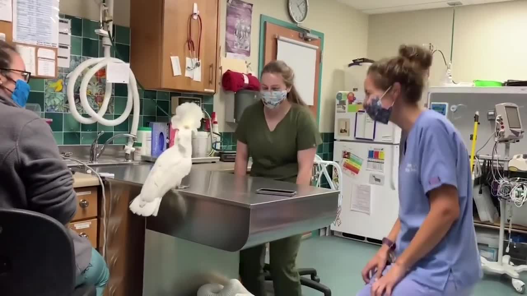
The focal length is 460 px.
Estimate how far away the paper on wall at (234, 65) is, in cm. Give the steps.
Opposite edges: (220, 65), (246, 64)
Real size ~ 20.4 cm
Size in the image = sqrt((246 - 220)**2 + (65 - 64)**2) = 26 px
Distance = focal length * real size / size in the image = 460 * 20.4 / 26 = 360.9 cm
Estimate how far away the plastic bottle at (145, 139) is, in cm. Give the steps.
Opposite edges: (143, 126), (143, 155)
Real size ~ 18.0 cm
Size in the image = 155 - 126 = 29 px
Distance = focal length * real size / size in the image = 460 * 18.0 / 29 = 285.5 cm
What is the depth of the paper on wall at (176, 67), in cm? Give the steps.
Opposite edges: (174, 56), (177, 75)
Real size ~ 12.4 cm
Size in the image = sqrt((177 - 174)**2 + (75 - 56)**2) = 19 px
Distance = focal length * real size / size in the image = 460 * 12.4 / 19 = 300.2 cm
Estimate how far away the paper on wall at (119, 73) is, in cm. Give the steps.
Opposite edges: (105, 71), (130, 71)
Real size ~ 14.5 cm
Size in the image = 130 - 105 = 25 px
Distance = focal length * real size / size in the image = 460 * 14.5 / 25 = 266.8 cm
